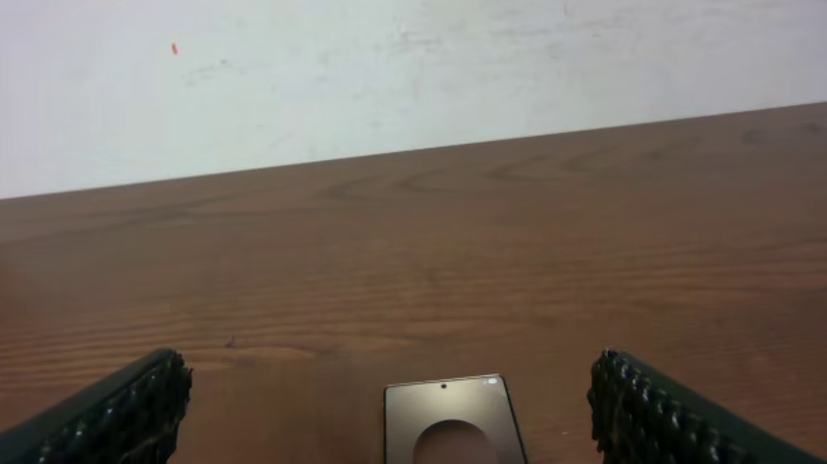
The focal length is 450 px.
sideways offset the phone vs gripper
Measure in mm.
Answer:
Approximately 33 mm to the right.
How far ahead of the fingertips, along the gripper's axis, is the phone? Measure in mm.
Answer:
I'd say 109 mm.
